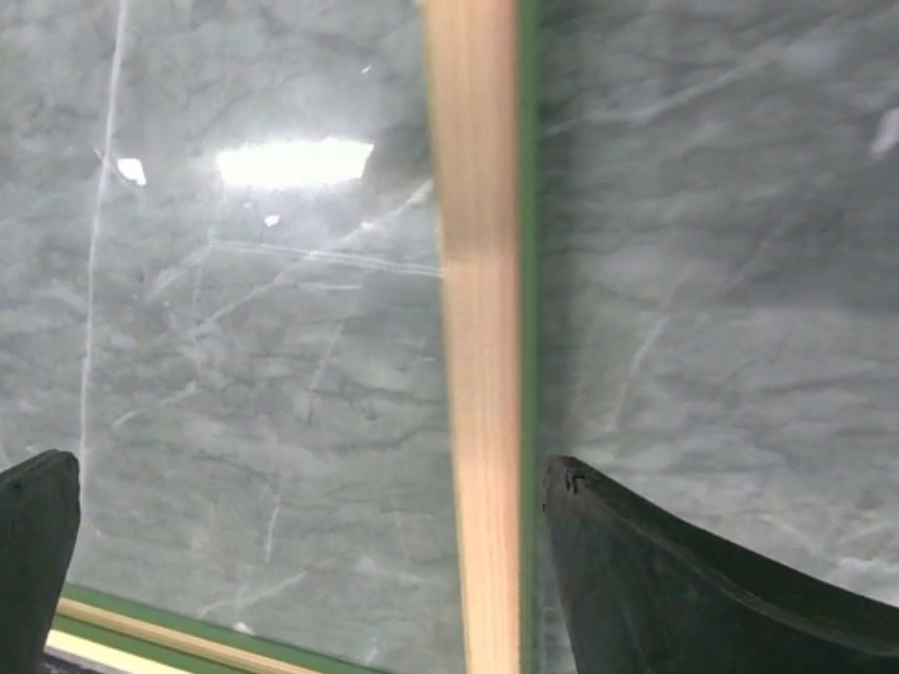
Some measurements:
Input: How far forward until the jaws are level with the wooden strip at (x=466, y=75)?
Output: The wooden strip at (x=466, y=75): 0.053 m.
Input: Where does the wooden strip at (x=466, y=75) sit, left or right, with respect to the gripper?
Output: Right, no doubt.
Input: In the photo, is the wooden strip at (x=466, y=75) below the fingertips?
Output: No.
